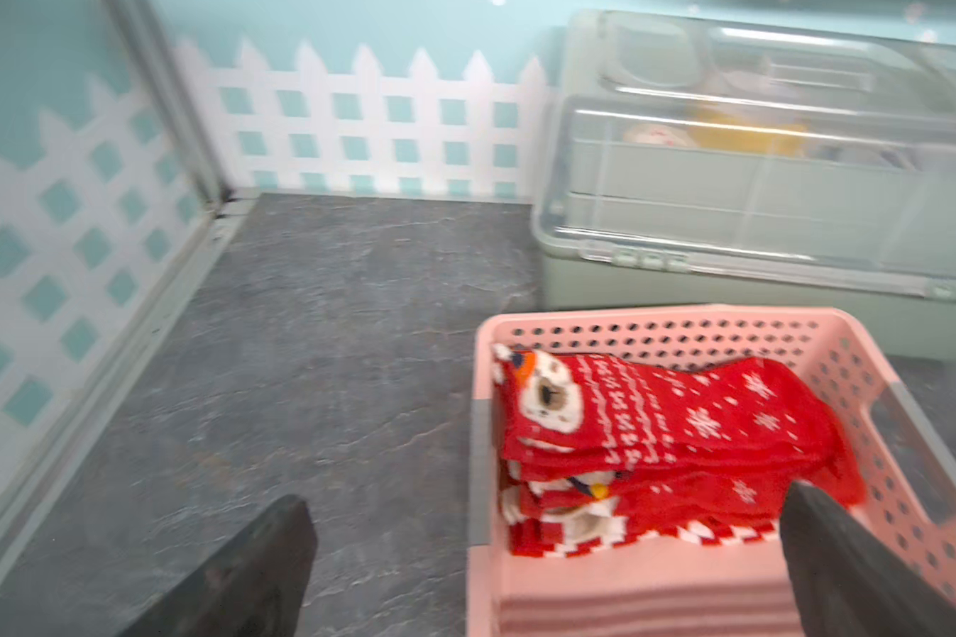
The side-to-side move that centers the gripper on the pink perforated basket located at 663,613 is 7.4 cm to the right.
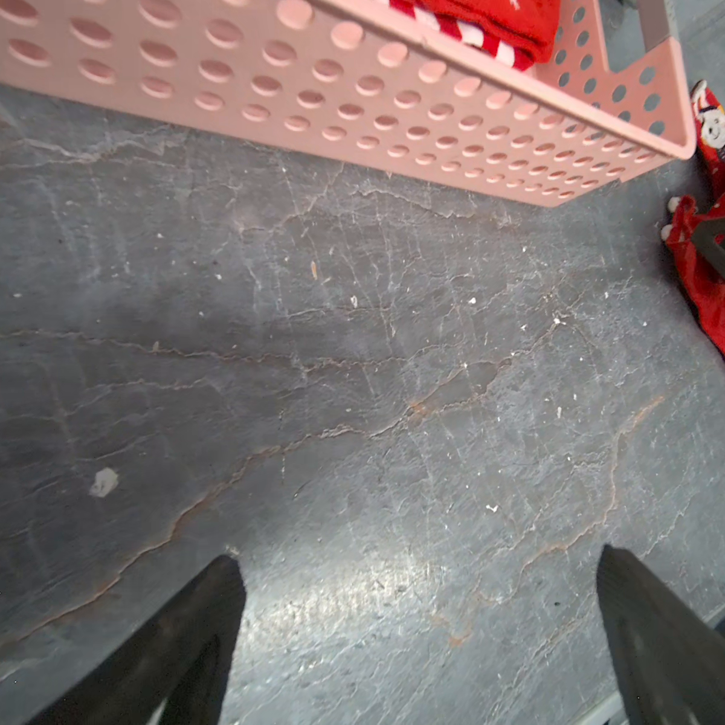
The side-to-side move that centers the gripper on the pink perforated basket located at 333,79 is 2.7 cm to the left.
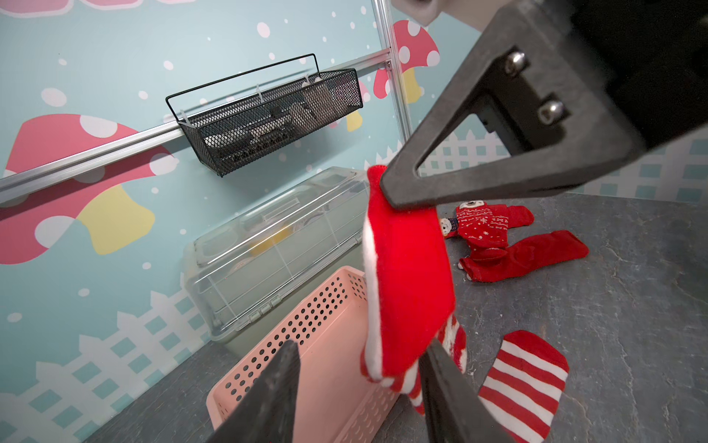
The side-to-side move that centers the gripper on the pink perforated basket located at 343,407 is 2.1 cm to the left.
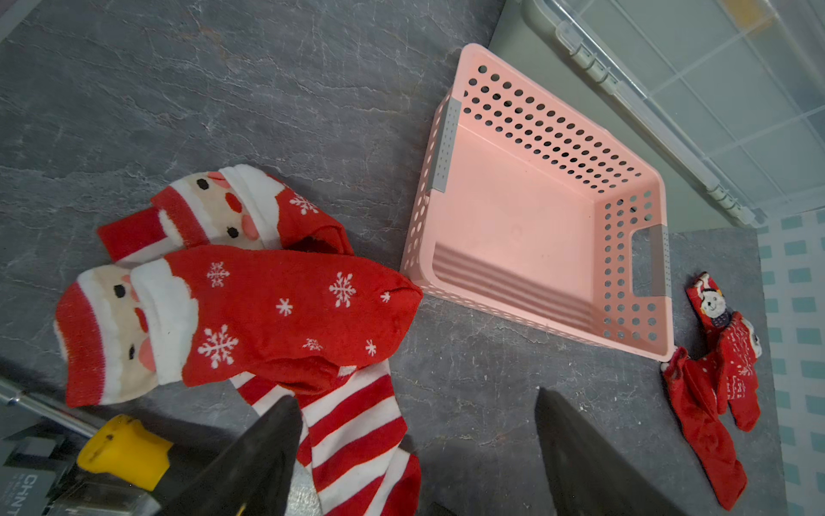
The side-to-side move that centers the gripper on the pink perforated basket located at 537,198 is 15.2 cm to the right.
